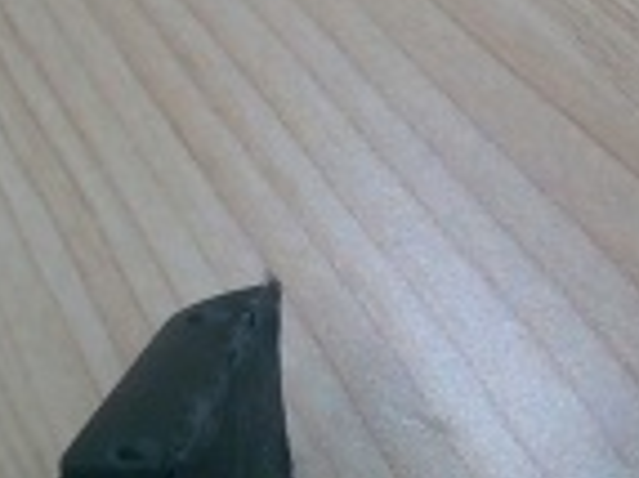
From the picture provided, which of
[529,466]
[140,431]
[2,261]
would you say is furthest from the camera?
[2,261]

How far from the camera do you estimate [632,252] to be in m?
0.119

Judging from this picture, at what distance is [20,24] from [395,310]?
76 mm

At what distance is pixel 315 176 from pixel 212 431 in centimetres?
6.4

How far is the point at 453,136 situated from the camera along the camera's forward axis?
13.3 centimetres

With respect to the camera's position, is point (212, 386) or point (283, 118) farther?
point (283, 118)

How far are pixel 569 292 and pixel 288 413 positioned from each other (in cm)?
3.7

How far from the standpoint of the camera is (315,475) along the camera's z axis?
108 mm

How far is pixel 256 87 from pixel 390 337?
0.149 feet

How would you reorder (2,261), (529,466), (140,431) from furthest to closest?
(2,261), (529,466), (140,431)

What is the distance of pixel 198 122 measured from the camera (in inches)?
5.49

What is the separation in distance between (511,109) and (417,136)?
0.045ft

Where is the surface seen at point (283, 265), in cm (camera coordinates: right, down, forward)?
(-0.4, 0.4, 12.4)

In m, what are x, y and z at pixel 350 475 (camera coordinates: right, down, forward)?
(0.004, 0.026, 0.107)

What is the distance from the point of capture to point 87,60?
149mm

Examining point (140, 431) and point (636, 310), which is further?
point (636, 310)

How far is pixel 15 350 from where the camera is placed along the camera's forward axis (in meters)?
0.122

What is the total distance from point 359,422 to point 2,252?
5.2cm

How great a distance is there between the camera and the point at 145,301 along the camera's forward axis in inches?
4.88

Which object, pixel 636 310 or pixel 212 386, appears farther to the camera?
pixel 636 310

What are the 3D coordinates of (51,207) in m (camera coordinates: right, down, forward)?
(-0.034, -0.004, 0.134)

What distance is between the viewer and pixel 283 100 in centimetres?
14.0

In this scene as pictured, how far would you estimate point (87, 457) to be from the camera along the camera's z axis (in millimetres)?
67
